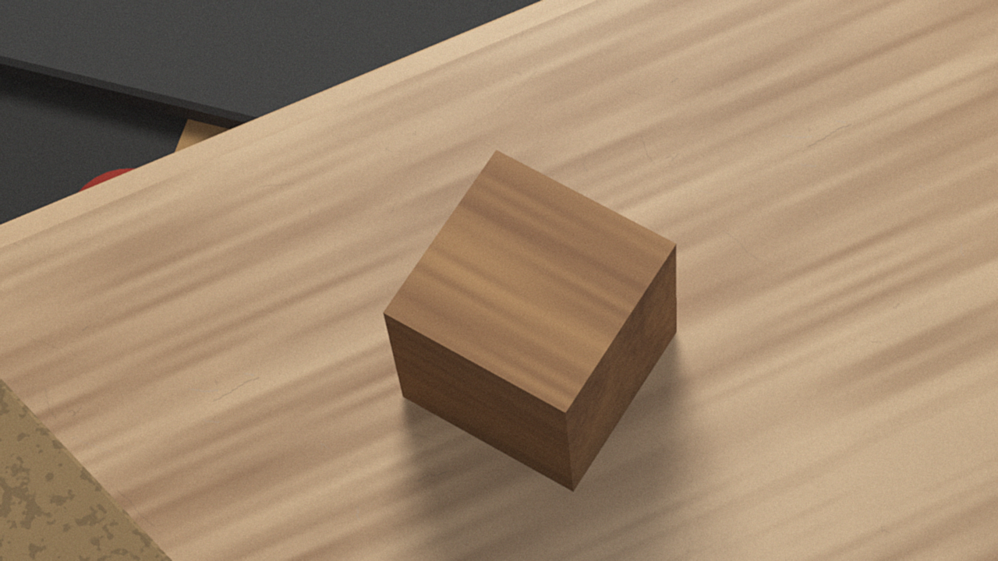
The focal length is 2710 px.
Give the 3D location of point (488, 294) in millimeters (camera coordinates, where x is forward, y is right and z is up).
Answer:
(510, -2, -3)

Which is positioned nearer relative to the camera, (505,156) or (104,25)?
(505,156)

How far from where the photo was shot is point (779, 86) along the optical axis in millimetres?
572

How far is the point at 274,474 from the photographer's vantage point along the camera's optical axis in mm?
541

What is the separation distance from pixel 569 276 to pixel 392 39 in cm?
42.9

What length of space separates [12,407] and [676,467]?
13.2 cm

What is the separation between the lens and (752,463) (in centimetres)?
53.5

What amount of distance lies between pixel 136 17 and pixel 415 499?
439mm

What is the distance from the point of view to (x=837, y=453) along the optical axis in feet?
1.756

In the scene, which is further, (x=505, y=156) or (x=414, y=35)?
(x=414, y=35)

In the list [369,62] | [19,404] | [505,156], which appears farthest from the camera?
[369,62]

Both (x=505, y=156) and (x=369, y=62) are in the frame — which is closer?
(x=505, y=156)

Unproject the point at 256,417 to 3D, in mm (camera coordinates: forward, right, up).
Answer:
(546, -49, -28)

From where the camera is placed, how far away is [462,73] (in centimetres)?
57.8

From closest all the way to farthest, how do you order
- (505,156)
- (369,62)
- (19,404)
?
(19,404) < (505,156) < (369,62)

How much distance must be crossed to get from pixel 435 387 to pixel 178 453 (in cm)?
5.5

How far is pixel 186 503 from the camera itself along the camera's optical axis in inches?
21.22

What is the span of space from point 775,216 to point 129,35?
0.427 m

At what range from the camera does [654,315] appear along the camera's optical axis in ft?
1.721

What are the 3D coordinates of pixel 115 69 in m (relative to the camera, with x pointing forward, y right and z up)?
(0.931, -0.132, 0.072)

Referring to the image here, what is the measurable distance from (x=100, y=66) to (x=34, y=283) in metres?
0.379

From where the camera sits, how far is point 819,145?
565 millimetres

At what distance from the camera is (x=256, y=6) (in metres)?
0.938
